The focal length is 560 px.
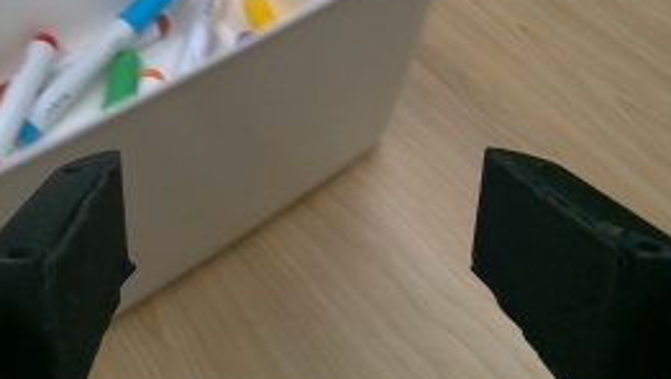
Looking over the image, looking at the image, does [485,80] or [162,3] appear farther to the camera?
[485,80]

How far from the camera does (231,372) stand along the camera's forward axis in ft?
0.819

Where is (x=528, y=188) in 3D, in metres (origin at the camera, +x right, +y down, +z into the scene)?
(0.029, 0.000, 0.090)

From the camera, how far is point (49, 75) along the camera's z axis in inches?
11.72

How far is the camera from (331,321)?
10.50 inches

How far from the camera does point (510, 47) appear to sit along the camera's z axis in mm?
367

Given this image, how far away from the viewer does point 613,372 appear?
0.257ft

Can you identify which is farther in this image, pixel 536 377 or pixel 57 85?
pixel 57 85

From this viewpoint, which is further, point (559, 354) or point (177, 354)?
point (177, 354)

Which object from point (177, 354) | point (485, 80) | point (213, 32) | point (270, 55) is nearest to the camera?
point (270, 55)

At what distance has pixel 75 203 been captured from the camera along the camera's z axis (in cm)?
7.5

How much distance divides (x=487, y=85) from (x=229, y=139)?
0.209 m

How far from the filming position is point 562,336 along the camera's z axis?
85 mm

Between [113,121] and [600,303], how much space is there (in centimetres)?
11.4

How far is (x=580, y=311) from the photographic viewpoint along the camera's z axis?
0.265ft

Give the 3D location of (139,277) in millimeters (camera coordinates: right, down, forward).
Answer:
(-82, 37, 227)

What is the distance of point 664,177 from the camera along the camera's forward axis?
1.082ft

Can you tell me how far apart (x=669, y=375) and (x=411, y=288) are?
0.666ft

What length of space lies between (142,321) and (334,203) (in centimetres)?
11.2

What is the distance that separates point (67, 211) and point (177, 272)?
0.603ft

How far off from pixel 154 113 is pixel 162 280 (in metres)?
0.119

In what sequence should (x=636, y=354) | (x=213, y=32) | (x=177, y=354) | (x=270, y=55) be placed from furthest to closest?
1. (x=213, y=32)
2. (x=177, y=354)
3. (x=270, y=55)
4. (x=636, y=354)

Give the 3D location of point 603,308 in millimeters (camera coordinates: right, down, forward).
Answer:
(33, 15, 76)
